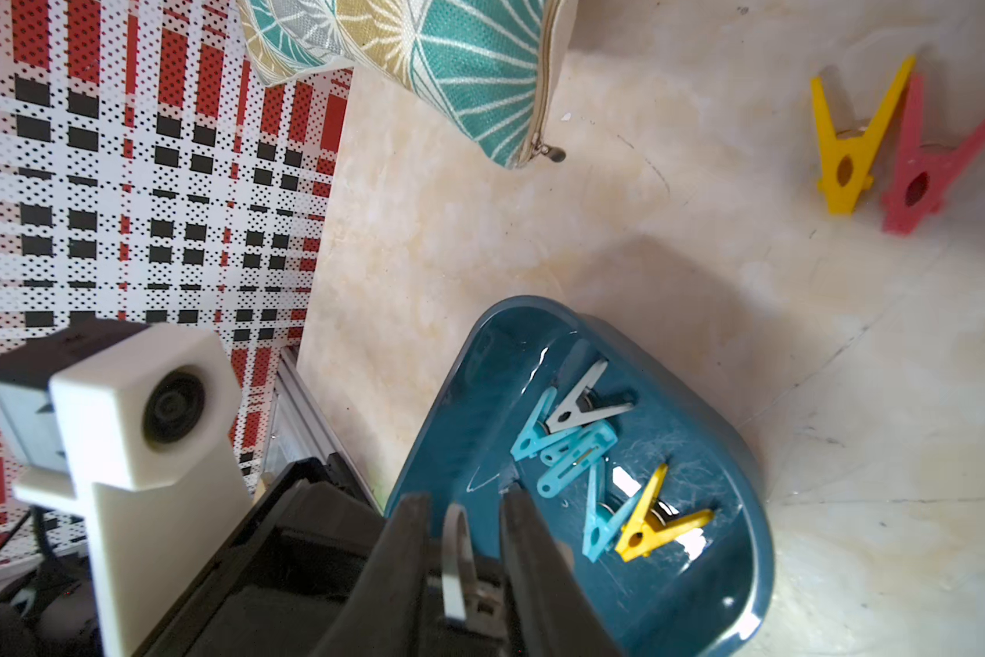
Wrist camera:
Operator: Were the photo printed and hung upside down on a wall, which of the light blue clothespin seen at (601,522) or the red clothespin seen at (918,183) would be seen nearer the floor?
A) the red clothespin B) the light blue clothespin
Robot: A) the red clothespin
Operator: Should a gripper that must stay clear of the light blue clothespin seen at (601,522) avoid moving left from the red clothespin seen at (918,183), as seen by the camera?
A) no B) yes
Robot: B) yes
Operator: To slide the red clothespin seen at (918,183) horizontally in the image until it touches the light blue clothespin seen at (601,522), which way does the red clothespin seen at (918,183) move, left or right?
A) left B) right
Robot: A) left
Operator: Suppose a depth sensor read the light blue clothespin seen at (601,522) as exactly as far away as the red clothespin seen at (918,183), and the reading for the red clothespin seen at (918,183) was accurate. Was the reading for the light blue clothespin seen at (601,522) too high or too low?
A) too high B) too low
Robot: B) too low
